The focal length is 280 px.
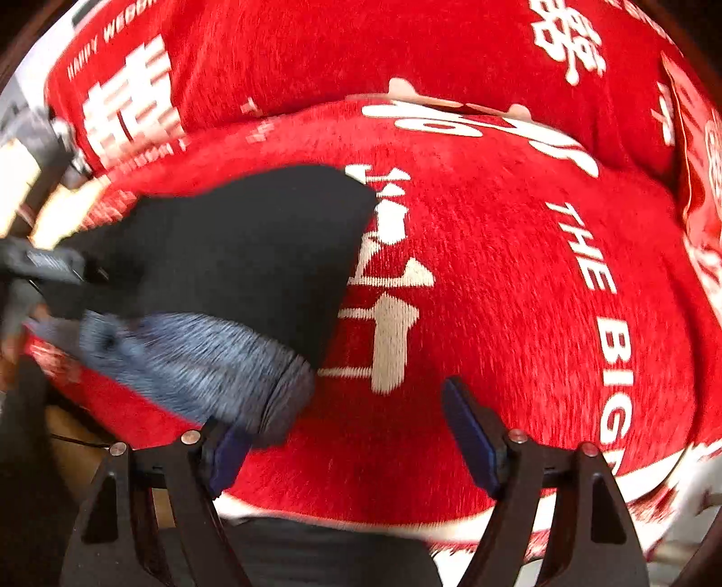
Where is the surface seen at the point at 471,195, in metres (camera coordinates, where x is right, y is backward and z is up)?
(0.108, -0.228, 0.104)

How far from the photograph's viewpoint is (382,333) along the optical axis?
0.175 m

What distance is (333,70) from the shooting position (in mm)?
302

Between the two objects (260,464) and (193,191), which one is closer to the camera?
(260,464)

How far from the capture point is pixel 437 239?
0.204 m

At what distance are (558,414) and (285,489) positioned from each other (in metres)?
0.184

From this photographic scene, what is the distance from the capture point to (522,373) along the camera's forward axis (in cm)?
15.3

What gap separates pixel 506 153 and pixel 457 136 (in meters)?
0.067

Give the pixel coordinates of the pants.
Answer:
(253, 252)

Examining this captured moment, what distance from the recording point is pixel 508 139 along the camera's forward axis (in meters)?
0.298

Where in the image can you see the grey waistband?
(198, 366)

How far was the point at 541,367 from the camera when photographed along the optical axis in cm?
15.2

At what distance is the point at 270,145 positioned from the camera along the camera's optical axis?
1.056 feet

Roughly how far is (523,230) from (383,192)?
130 mm

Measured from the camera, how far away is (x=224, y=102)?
355 mm

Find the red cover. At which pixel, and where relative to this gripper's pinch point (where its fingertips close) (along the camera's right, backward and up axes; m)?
[496, 280], offset (0.101, -0.054, 0.056)

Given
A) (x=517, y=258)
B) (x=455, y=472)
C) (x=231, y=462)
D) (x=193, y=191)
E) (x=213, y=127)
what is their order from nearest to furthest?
(x=231, y=462), (x=455, y=472), (x=517, y=258), (x=193, y=191), (x=213, y=127)

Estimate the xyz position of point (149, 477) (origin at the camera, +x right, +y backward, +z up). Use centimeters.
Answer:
(-6.4, -5.6, -5.3)

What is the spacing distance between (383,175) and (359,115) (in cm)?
18.0

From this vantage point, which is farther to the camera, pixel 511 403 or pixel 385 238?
pixel 385 238
